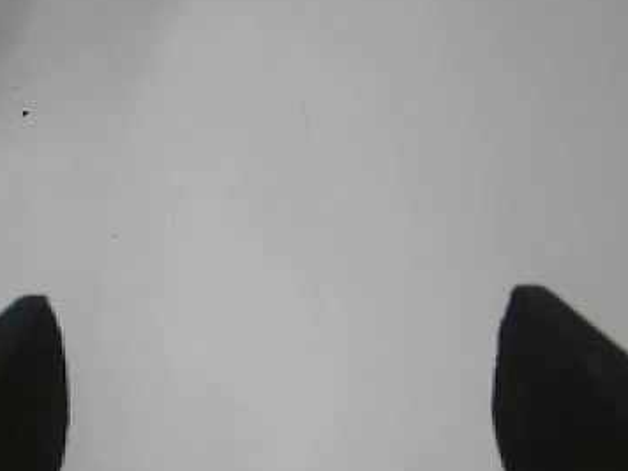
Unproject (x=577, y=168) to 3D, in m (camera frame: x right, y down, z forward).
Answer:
(0.126, -0.032, 0.415)

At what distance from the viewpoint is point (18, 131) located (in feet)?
1.339

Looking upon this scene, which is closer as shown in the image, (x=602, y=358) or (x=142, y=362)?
(x=602, y=358)

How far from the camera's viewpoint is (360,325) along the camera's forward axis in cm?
36.4

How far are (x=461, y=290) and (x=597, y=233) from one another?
72 millimetres

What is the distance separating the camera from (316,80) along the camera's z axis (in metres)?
0.437

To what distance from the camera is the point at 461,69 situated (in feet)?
1.464

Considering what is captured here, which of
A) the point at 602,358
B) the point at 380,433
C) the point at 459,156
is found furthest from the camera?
the point at 459,156

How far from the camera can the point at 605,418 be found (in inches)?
3.52

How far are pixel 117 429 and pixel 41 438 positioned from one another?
0.234m

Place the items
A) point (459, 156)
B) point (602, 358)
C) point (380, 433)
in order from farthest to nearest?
point (459, 156) > point (380, 433) > point (602, 358)

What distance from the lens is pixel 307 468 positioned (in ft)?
1.086

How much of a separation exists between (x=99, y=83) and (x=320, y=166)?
12.0 centimetres

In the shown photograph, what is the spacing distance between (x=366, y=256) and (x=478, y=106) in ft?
0.355

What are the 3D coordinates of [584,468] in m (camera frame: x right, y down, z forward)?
(0.029, 0.025, 0.095)

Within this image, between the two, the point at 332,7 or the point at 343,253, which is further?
the point at 332,7

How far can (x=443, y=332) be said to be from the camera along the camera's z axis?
364mm

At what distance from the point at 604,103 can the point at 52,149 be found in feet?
0.897

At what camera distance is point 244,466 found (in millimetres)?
330

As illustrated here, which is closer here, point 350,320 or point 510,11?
point 350,320

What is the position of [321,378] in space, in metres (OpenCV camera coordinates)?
(0.003, 0.057, 0.350)

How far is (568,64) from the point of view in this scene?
0.452 meters
